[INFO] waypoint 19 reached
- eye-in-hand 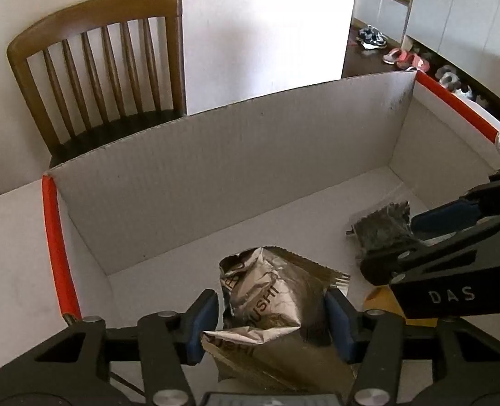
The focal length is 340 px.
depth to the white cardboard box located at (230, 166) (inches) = 9
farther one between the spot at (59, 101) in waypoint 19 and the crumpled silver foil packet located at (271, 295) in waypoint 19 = spot at (59, 101) in waypoint 19
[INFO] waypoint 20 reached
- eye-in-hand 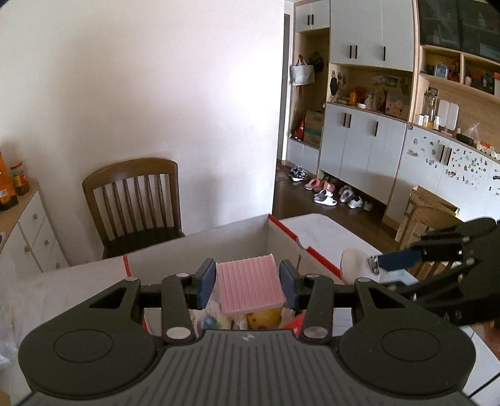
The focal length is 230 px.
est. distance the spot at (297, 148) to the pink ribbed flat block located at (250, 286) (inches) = 118
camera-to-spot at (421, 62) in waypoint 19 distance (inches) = 80
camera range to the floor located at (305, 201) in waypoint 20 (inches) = 93
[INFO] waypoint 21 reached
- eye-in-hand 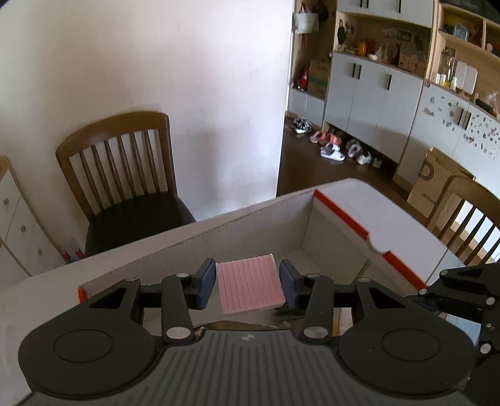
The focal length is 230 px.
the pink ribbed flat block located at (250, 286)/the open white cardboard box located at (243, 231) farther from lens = open white cardboard box
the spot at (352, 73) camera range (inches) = 71
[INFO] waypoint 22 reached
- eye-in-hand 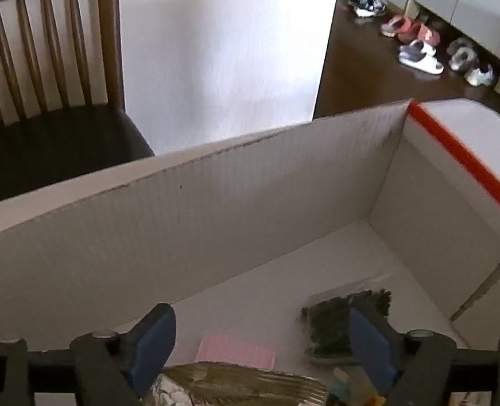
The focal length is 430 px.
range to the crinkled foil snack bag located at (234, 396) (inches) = 6
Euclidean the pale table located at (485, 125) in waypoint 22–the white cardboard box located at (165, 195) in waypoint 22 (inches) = 15
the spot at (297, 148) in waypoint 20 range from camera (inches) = 116
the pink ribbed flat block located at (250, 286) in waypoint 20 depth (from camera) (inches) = 5
